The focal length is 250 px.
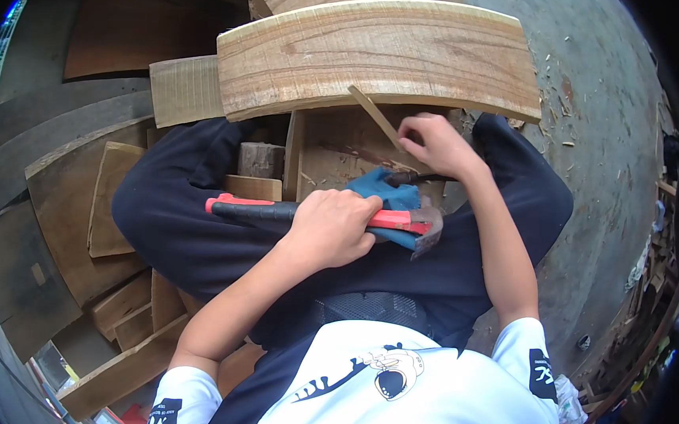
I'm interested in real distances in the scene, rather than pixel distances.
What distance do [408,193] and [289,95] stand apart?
223 mm

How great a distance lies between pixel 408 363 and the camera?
7.76 inches

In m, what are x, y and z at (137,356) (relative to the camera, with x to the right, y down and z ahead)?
(-0.566, 0.406, 0.419)

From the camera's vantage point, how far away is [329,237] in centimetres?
26.8

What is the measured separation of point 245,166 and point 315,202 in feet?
1.019

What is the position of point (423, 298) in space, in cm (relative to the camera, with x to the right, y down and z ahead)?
(13.4, 13.3, 35.4)

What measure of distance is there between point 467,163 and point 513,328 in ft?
0.782

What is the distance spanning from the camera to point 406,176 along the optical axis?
455 millimetres

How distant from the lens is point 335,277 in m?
0.336

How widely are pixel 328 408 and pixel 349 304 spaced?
165mm

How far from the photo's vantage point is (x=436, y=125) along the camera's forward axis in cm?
31.2

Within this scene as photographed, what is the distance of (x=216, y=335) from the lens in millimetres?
239

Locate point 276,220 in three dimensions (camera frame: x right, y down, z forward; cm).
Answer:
(-8.3, 1.1, 31.7)

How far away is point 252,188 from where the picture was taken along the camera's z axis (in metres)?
0.510

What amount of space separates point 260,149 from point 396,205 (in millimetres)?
335

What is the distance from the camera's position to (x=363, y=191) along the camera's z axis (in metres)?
0.388

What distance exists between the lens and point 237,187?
20.38 inches
